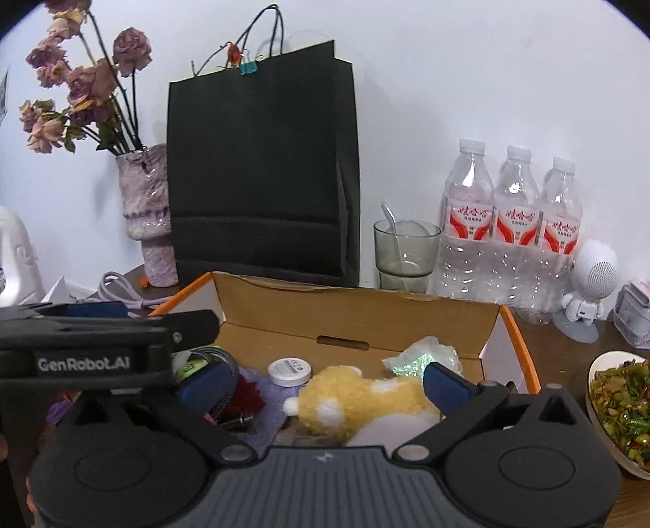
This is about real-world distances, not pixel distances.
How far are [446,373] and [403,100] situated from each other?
36.2 centimetres

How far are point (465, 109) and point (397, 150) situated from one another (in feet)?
0.371

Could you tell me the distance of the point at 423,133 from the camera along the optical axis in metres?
0.343

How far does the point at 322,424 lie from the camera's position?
194 mm

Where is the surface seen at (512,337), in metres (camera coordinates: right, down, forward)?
(0.160, 0.038, 0.221)

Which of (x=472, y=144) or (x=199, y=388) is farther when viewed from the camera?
(x=472, y=144)

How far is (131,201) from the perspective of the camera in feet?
1.282

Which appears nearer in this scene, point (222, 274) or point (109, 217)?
point (222, 274)

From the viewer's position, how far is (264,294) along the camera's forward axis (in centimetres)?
33.5

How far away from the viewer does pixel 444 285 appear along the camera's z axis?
0.374 m

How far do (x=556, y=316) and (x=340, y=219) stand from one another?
341mm

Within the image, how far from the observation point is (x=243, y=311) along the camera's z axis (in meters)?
0.356

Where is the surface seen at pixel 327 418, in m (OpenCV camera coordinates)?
(0.001, 0.085, 0.192)

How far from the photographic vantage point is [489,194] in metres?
0.308

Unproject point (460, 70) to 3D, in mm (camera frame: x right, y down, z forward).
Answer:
(173, -287, 282)

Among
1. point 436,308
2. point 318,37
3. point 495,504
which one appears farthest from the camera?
point 318,37

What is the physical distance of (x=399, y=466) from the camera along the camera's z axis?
0.053 meters

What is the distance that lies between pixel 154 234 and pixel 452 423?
0.481 metres

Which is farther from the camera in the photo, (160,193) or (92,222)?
(92,222)

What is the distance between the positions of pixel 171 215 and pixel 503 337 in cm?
43.5

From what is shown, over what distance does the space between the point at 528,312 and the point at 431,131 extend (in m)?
0.281

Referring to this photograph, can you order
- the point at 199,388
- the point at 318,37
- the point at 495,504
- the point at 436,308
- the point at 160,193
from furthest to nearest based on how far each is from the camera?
the point at 160,193 > the point at 318,37 > the point at 436,308 > the point at 199,388 > the point at 495,504

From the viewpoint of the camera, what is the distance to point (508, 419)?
0.074 m
